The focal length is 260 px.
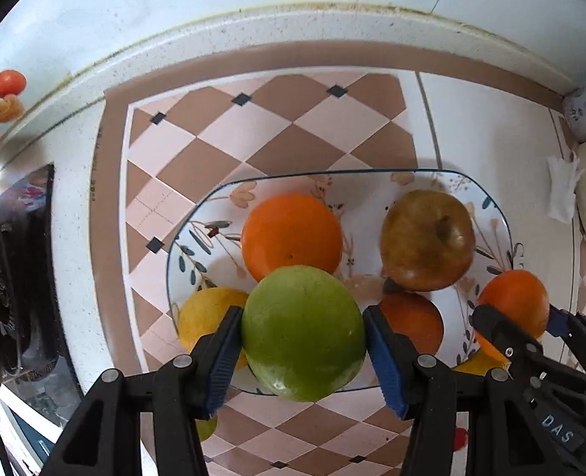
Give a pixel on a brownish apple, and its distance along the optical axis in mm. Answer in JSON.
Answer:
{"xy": [427, 241], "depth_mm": 131}

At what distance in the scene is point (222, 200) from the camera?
177mm

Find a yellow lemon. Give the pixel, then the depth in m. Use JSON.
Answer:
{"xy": [204, 314], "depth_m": 0.142}

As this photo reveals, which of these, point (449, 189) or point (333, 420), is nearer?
point (449, 189)

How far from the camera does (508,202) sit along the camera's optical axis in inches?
7.42

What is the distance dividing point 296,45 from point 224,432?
0.381 meters

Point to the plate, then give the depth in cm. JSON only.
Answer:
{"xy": [486, 195], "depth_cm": 16.1}

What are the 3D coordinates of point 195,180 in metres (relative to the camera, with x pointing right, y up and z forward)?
(-0.081, 0.047, 0.201)

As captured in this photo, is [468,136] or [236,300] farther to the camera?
[468,136]

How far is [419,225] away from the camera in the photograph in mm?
133

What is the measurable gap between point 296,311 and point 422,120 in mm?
202

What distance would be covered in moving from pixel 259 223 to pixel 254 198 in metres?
0.042

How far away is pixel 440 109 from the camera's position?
7.57 inches

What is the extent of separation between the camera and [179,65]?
19.9cm

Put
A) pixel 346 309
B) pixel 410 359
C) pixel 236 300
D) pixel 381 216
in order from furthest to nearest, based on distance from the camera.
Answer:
pixel 381 216
pixel 236 300
pixel 346 309
pixel 410 359

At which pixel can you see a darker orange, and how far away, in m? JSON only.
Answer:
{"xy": [413, 327], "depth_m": 0.136}

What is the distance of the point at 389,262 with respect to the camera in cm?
14.9

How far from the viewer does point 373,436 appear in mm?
192

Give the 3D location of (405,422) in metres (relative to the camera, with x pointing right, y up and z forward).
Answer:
(0.110, -0.183, 0.191)

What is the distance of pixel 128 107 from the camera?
0.205 meters

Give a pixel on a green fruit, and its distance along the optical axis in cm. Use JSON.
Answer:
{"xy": [302, 333], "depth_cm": 8.8}

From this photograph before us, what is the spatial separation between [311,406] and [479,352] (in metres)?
0.154
